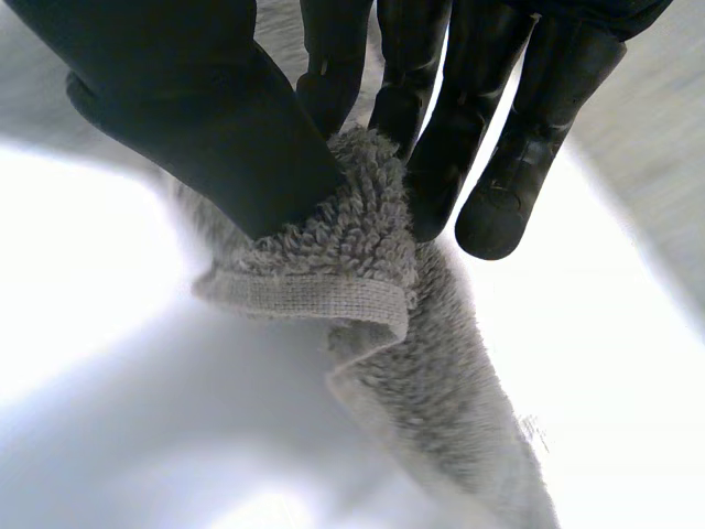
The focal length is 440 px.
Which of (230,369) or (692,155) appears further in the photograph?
(692,155)

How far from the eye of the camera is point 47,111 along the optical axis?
1.272ft

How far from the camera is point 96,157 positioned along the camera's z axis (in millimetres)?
393

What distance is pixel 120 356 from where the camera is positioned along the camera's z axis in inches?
13.89

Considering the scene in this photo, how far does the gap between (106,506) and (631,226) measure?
28.29 inches

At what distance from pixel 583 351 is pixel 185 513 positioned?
1.437ft

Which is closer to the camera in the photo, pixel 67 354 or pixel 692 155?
pixel 67 354

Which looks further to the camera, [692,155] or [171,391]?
[692,155]

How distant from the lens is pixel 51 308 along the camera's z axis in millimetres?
343

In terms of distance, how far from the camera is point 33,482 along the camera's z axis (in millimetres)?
306

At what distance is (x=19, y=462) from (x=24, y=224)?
182 mm

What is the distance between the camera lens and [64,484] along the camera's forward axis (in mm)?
312

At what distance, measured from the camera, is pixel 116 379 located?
0.346 m

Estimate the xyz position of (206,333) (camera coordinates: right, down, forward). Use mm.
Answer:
(-126, 64, 385)

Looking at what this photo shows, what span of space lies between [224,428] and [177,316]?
0.340 feet

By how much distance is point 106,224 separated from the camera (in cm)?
37.9

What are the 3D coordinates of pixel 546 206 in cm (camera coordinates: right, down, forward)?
(26.3, -7.2, 57.3)
